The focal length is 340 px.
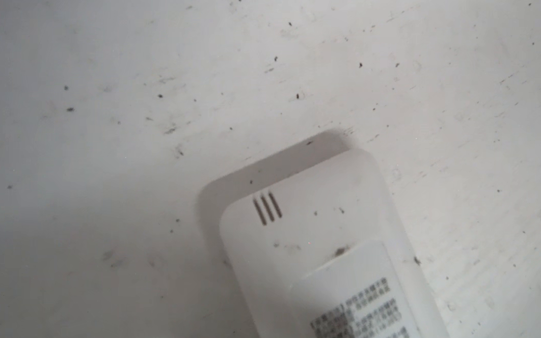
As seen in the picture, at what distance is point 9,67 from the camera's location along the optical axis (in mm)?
107

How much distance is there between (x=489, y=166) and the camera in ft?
0.410

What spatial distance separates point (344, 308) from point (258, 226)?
0.033 metres

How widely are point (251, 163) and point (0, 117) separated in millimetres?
70

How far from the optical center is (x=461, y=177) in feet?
0.401

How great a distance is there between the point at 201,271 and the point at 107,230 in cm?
2.9

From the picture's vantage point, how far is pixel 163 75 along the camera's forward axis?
4.43 inches

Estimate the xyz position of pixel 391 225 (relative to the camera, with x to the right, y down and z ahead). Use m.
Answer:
(0.038, 0.016, 0.102)

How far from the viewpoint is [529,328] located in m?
0.120

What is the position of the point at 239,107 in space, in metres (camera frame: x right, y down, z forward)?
(-0.009, -0.019, 0.115)

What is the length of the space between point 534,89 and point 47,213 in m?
0.182

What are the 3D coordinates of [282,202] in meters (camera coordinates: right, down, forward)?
(0.004, 0.009, 0.098)

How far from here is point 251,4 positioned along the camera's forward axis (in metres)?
0.119

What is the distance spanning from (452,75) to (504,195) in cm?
4.8

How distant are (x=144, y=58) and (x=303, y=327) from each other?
89 millimetres

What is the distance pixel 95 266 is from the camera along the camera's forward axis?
0.343 feet

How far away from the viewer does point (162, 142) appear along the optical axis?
110 mm

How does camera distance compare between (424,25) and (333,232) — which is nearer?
(333,232)

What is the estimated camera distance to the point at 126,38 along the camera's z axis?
0.112 meters

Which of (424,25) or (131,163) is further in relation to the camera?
(424,25)
